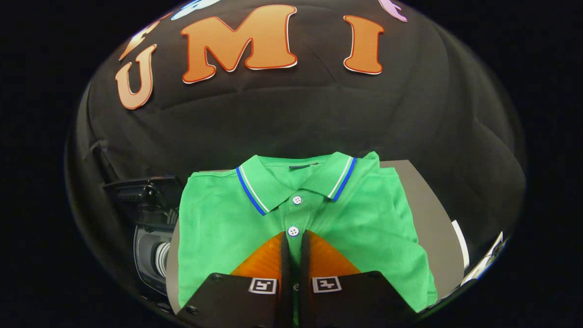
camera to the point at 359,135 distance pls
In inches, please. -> 25.9 inches.
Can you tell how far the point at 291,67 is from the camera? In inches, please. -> 17.6 inches.
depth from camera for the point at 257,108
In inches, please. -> 21.2 inches.
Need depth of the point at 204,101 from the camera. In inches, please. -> 19.0 inches.
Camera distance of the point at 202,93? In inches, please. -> 17.9 inches.
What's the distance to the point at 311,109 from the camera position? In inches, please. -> 22.4 inches.
